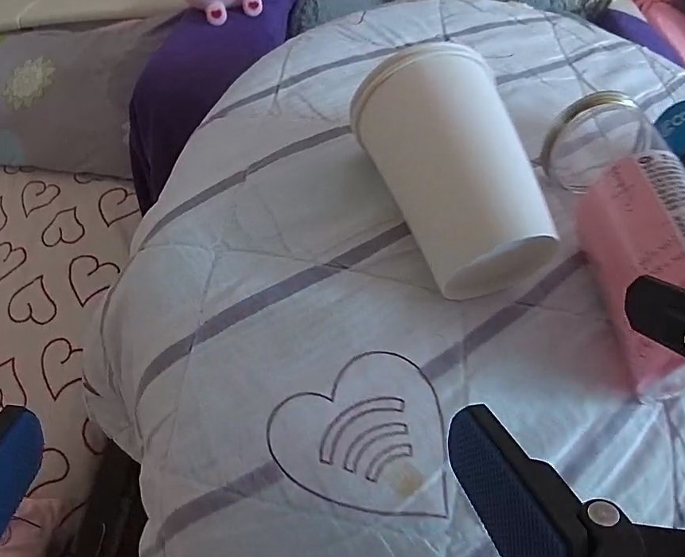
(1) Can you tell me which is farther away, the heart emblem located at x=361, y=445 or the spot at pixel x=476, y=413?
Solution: heart emblem located at x=361, y=445
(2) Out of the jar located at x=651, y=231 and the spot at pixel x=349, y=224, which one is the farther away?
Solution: spot at pixel x=349, y=224
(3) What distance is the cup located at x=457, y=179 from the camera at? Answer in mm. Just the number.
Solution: 180
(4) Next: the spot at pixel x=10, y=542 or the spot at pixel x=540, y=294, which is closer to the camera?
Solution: spot at pixel x=540, y=294
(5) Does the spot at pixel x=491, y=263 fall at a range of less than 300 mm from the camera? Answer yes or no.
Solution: Yes
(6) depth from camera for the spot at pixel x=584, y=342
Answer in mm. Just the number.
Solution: 201
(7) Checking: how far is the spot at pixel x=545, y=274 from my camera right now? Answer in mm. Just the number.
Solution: 220
